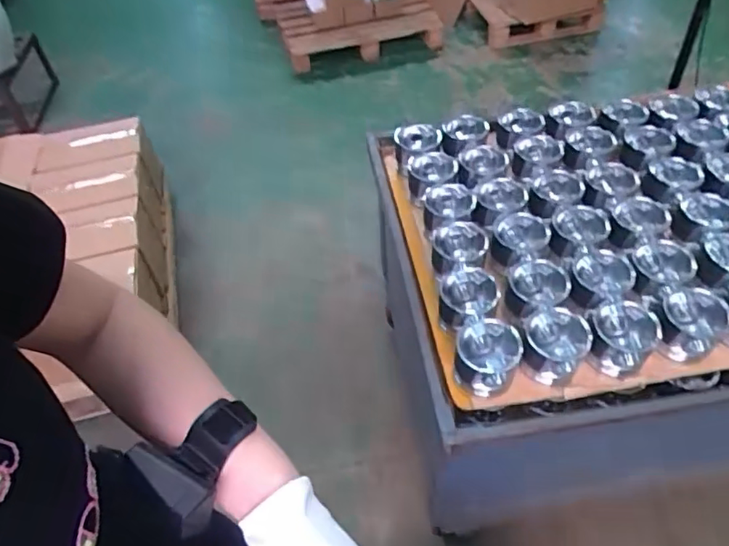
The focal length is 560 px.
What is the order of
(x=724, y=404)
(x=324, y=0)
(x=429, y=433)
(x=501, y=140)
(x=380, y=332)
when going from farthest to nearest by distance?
(x=324, y=0)
(x=380, y=332)
(x=429, y=433)
(x=501, y=140)
(x=724, y=404)

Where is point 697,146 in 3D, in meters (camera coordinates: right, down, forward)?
(0.654, -0.249, 1.100)

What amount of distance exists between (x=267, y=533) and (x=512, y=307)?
636 mm

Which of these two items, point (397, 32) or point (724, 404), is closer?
point (724, 404)

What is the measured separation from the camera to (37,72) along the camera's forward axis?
96.95 inches

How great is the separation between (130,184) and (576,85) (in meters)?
2.074

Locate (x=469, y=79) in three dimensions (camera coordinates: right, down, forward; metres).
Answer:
(0.503, -0.928, 2.682)

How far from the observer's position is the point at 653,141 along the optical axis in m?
1.109

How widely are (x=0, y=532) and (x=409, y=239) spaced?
3.027 feet

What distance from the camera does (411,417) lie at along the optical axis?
150.0cm

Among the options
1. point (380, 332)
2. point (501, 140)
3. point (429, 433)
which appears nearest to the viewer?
point (501, 140)

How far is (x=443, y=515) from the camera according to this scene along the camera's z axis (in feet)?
3.891

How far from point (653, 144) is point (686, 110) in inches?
6.80

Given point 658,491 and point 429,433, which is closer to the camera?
point 658,491

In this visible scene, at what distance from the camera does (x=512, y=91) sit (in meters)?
2.630

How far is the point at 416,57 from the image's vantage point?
2701 millimetres

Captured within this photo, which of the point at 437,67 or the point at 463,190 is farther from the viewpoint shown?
the point at 437,67

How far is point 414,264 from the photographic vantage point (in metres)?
1.104

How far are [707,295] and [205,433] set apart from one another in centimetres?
78.8

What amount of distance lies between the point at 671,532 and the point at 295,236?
1.416 meters

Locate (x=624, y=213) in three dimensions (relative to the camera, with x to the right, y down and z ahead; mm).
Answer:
(469, -107, 1008)

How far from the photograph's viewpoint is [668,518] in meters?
1.259

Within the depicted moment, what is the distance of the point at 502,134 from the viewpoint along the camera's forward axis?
3.988 ft
